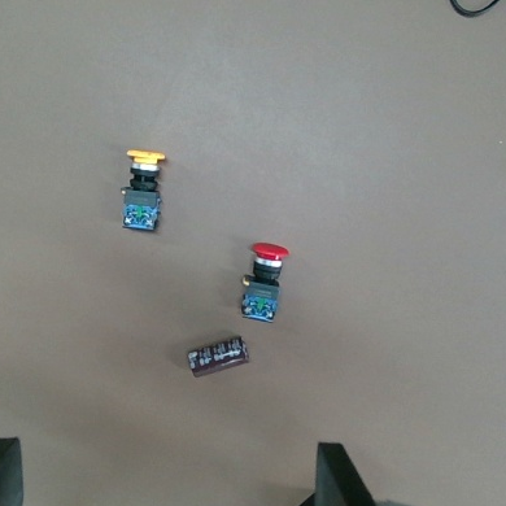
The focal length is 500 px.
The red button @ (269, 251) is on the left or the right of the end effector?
Right

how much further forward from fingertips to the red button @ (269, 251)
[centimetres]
35.3cm

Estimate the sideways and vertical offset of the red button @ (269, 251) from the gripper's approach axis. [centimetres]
7.7cm right and 4.0cm up

